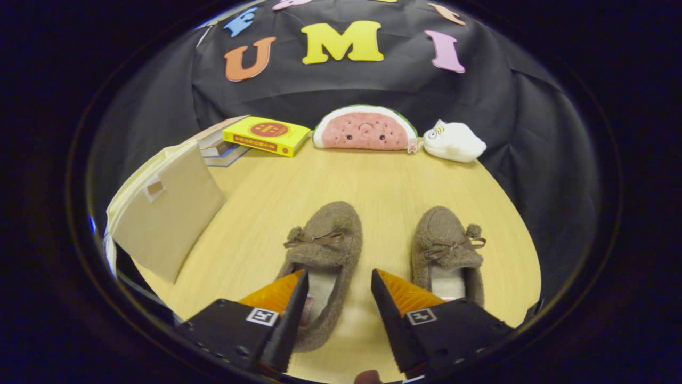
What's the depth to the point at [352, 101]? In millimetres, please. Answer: 649 mm
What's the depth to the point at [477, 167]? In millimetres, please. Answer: 448 mm
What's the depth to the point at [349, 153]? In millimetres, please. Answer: 490 mm
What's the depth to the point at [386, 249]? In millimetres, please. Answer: 222 mm
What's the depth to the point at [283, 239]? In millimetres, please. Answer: 237 mm
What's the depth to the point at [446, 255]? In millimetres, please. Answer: 147 mm
